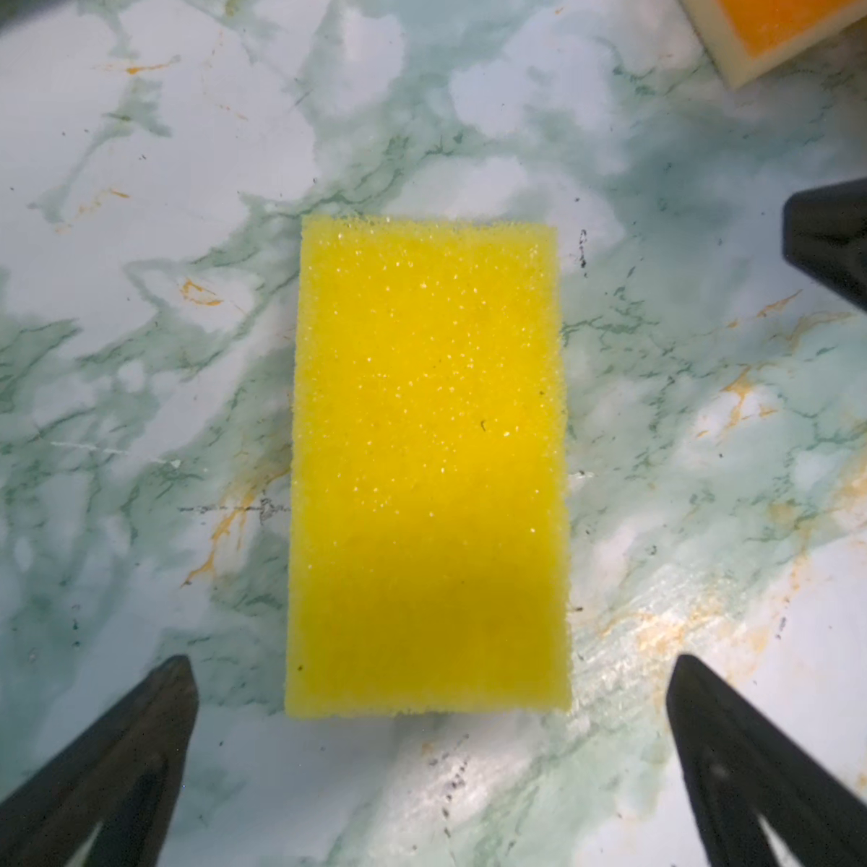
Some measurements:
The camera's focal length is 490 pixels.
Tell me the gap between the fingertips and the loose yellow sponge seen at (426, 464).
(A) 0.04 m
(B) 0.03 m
A
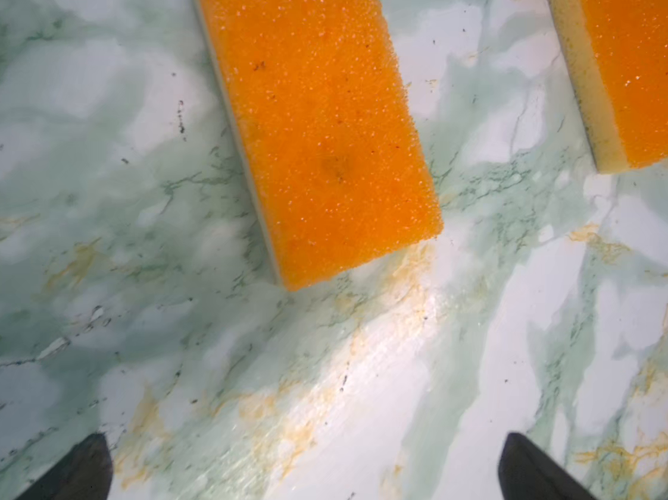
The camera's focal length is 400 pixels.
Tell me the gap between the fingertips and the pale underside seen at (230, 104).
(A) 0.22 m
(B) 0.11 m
B
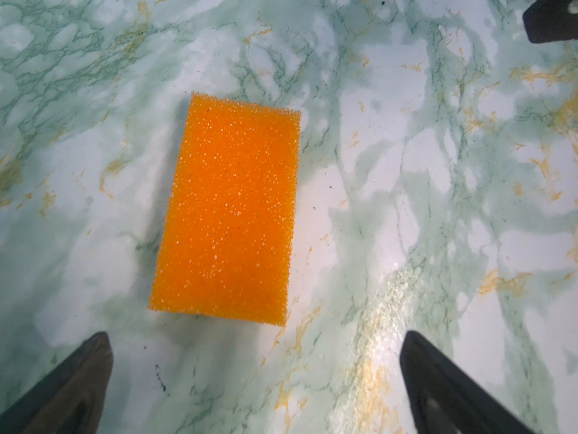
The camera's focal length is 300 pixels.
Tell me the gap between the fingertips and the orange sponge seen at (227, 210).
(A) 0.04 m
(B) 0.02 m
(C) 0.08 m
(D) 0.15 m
C
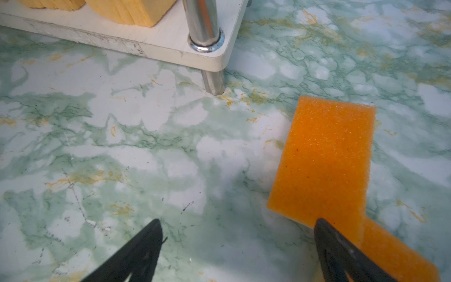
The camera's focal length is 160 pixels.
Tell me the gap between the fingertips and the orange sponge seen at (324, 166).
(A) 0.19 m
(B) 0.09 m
B
